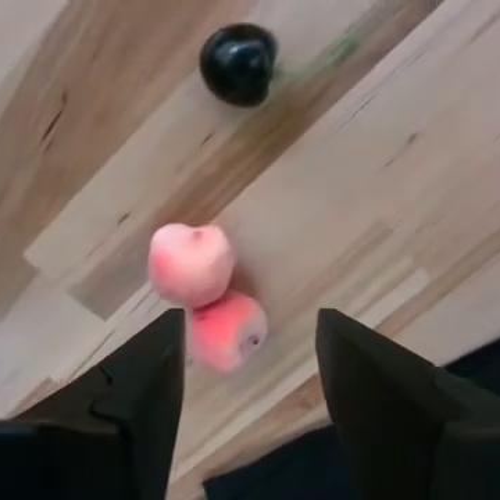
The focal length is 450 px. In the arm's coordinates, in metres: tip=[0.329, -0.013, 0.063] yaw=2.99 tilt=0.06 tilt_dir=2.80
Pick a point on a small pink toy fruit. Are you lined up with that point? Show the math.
Small pink toy fruit: pixel (192, 254)
Where the gripper would land: (237, 250)
Gap right in the image: about -0.016 m
Gap up in the image: about 0.002 m
Image right, in the arm's axes = (cos(yaw), sin(yaw)) = (cos(2.99), sin(2.99)) = (-0.989, 0.151)
Image up, in the arm's axes = (-sin(yaw), cos(yaw)) = (-0.151, -0.989)
Move = gap right * image right + gap up * image up = -0.016 * (-0.989, 0.151) + 0.002 * (-0.151, -0.989) = (0.016, -0.004) m
Goal = tip + move = (0.329, -0.013) + (0.016, -0.004) = (0.345, -0.017) m
Length of the move = sqrt(0.016^2 + (-0.004)^2) = 0.016 m
Lined up (within 0.02 m)? 0.016 < 0.02, so yes
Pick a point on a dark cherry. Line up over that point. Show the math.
Dark cherry: pixel (238, 54)
Where the gripper would land: (237, 250)
Gap right in the image: about -0.001 m
Gap up in the image: about 0.066 m
Image right, in the arm's axes = (cos(yaw), sin(yaw)) = (cos(2.99), sin(2.99)) = (-0.989, 0.151)
Image up, in the arm's axes = (-sin(yaw), cos(yaw)) = (-0.151, -0.989)
Move = gap right * image right + gap up * image up = -0.001 * (-0.989, 0.151) + 0.066 * (-0.151, -0.989) = (-0.009, -0.065) m
Goal = tip + move = (0.329, -0.013) + (-0.009, -0.065) = (0.320, -0.078) m
Length of the move = sqrt((-0.009)^2 + (-0.065)^2) = 0.066 m
Lined up before the move (within 0.02 m)? 0.066 >= 0.02, so no
